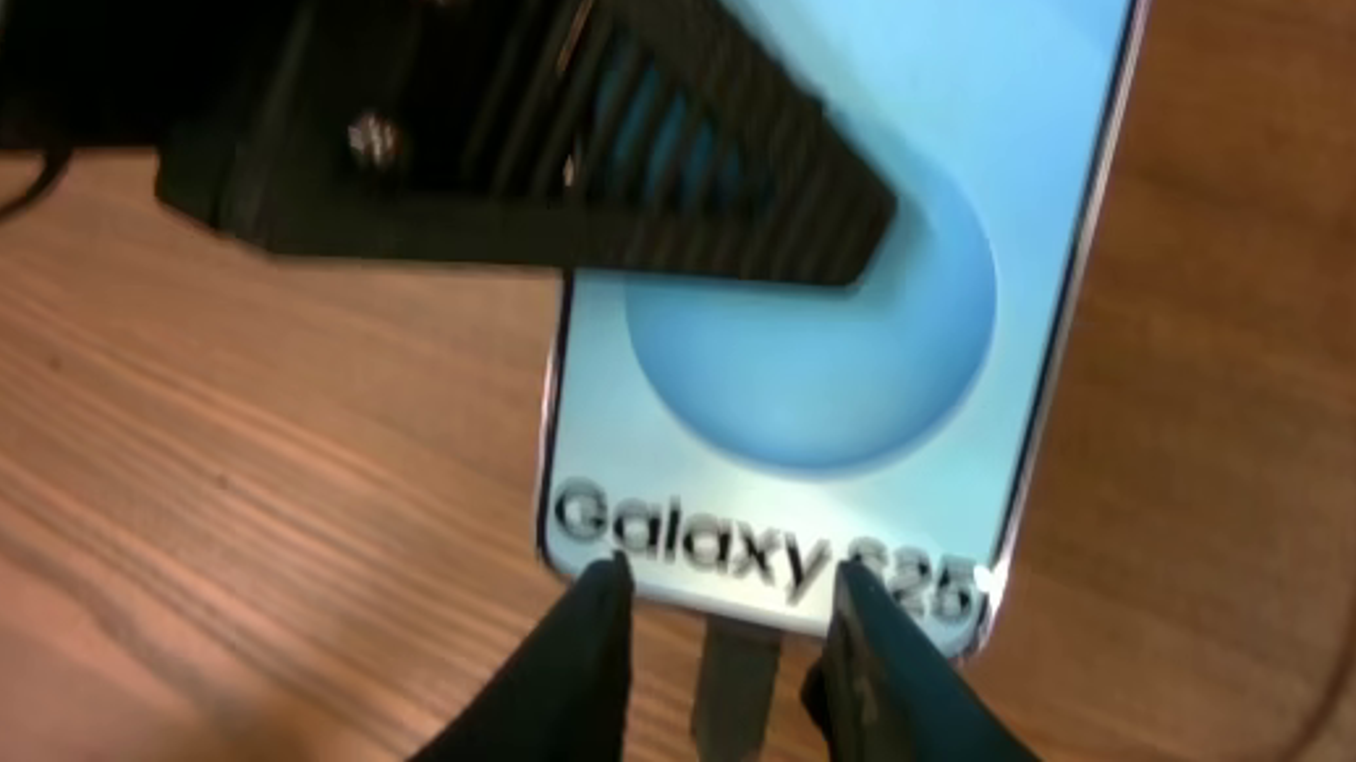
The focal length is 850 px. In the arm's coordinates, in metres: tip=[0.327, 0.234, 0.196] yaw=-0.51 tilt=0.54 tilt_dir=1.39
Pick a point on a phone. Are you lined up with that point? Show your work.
Phone: at (794, 425)
Where the gripper would land: (771, 540)
Error right in the image ≈ 0.004 m
Error up in the image ≈ 0.017 m
Image right, in the arm's axes = (cos(yaw), sin(yaw)) = (cos(-0.51), sin(-0.51)) = (0.873, -0.488)
Image up, in the arm's axes = (-sin(yaw), cos(yaw)) = (0.488, 0.873)
Move = error right × image right + error up × image up = 0.004 × (0.873, -0.488) + 0.017 × (0.488, 0.873) = (0.012, 0.013) m
Goal = tip + move = (0.327, 0.234) + (0.012, 0.013) = (0.339, 0.247) m
Length of the move = √(0.012² + 0.013²) = 0.018 m
Lined up (within 0.02 m)? 0.018 < 0.02, so yes
